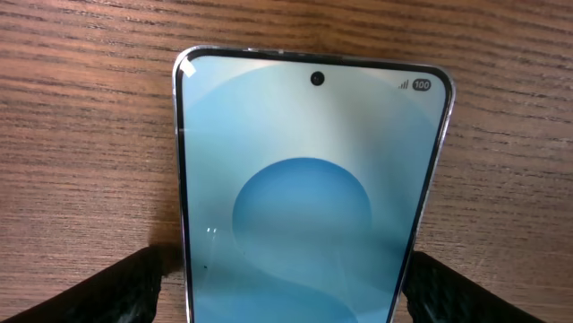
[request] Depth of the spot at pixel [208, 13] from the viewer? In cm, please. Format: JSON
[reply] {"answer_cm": 7.3}
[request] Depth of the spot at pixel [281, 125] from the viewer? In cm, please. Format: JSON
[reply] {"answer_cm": 7.6}
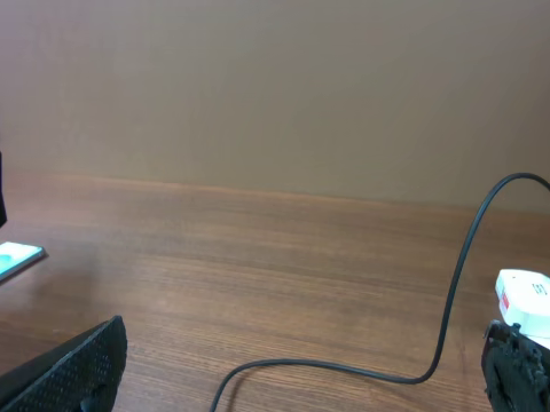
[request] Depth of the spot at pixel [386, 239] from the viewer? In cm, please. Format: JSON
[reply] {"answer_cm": 49.6}
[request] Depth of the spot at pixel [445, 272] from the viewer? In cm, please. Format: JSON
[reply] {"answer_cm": 42.2}
